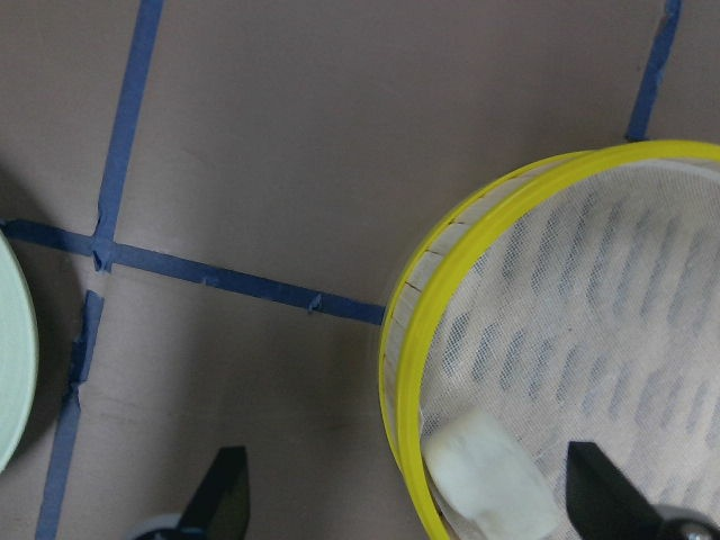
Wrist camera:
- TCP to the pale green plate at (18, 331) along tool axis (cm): 7
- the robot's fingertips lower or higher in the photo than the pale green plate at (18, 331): lower
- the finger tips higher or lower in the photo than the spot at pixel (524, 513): higher
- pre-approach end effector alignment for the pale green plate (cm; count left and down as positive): [+17, -2]
